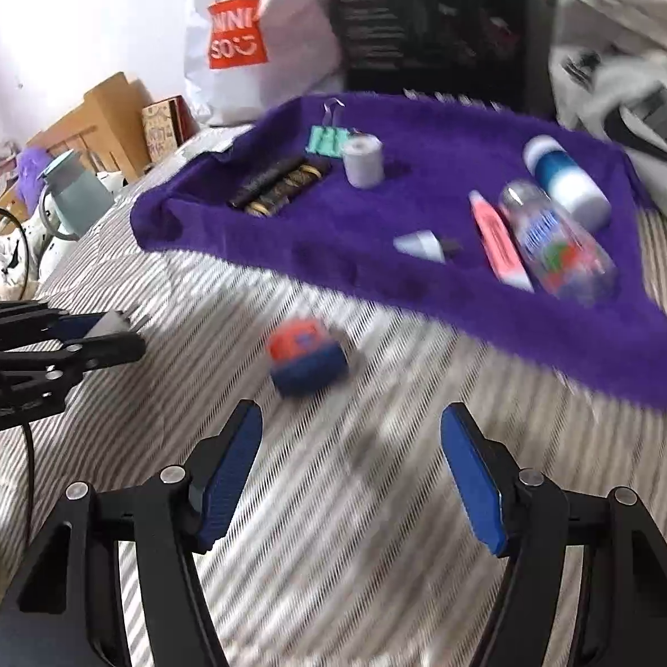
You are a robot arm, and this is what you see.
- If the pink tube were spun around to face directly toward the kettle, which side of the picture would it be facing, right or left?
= left
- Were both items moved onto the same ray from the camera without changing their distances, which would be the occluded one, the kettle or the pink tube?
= the kettle
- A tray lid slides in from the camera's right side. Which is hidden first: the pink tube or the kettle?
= the pink tube
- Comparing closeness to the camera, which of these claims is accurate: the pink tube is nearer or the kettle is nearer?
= the pink tube is nearer
